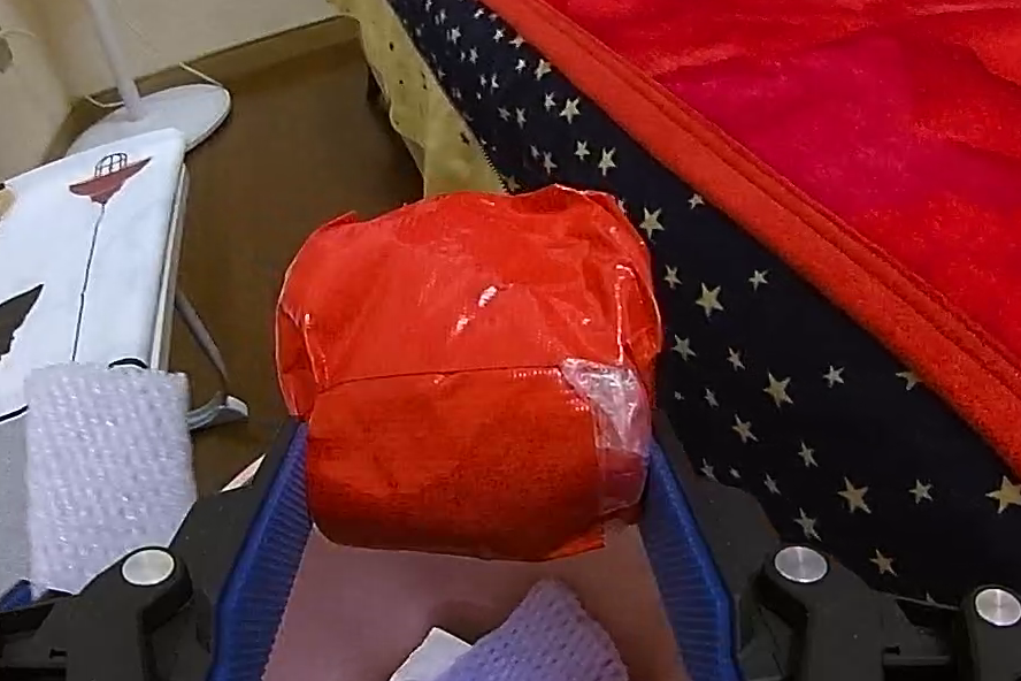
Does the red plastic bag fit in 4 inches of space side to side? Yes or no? Yes.
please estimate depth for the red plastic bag 5 inches.
